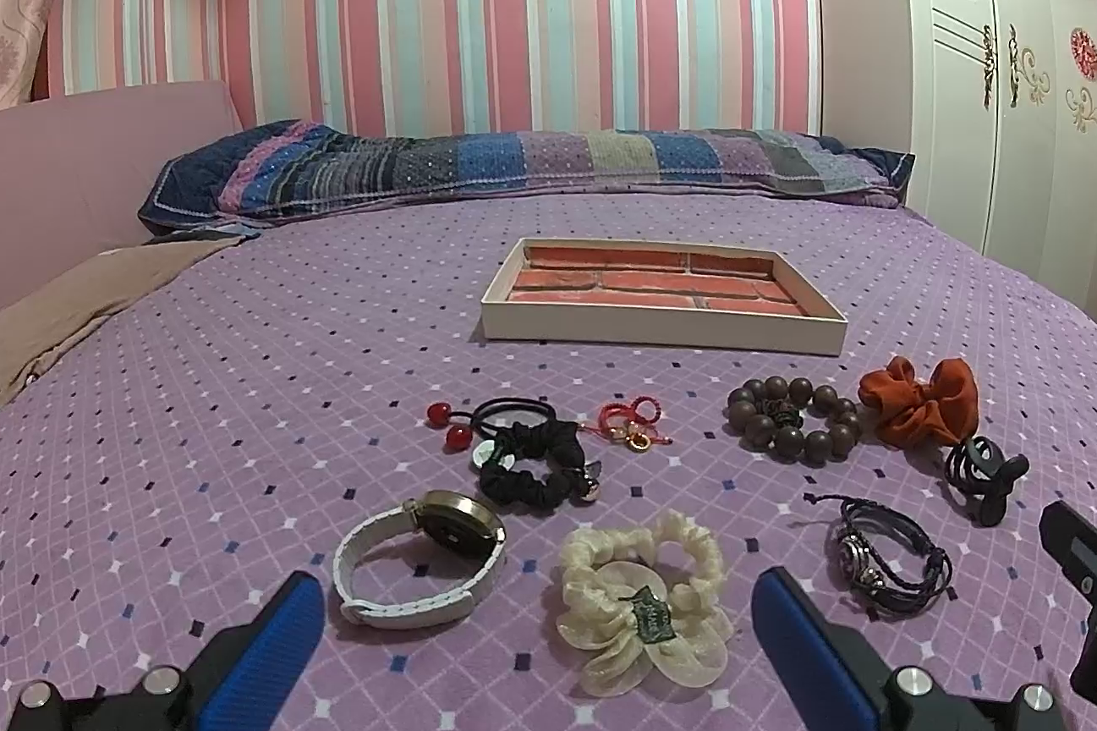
If the camera were focused on the cream scrunchie near (597, 621), would switching to the black scrunchie near (550, 441) mean focusing nearer? no
Ranked by vertical place in the image, with rank 1 nearest the top edge, which of the cream scrunchie near (597, 621) or the black scrunchie near (550, 441) has the lower-numbered rank? the black scrunchie
A time-of-flight sensor at the camera times light round trips. Which gives the shorter round trip: the cream scrunchie near (597, 621) or the black scrunchie near (550, 441)? the cream scrunchie
